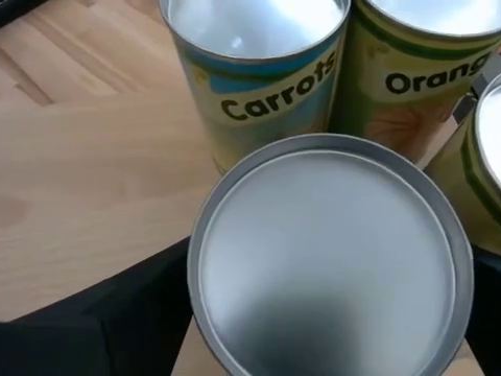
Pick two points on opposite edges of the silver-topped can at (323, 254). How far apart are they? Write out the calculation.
True size ≈ 7.0 cm
Endpoints: (188, 254), (472, 254)
Size in pixels = 472 - 188 = 284 px
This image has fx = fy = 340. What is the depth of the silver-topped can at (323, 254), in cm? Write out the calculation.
Depth = focal length · true size / size in pixels = 340 · 7.0 / 284 = 8.4 cm
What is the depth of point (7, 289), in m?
0.173
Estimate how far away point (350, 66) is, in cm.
14.7
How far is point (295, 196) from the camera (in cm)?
9.1
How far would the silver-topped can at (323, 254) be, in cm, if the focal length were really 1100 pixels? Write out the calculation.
Depth = focal length · true size / size in pixels = 1100 · 7.0 / 284 = 27.1 cm
